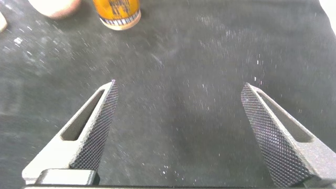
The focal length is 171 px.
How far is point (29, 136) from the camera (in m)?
0.190
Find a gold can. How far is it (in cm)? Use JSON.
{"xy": [116, 11], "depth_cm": 23.4}
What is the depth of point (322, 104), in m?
0.214
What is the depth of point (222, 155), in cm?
18.4
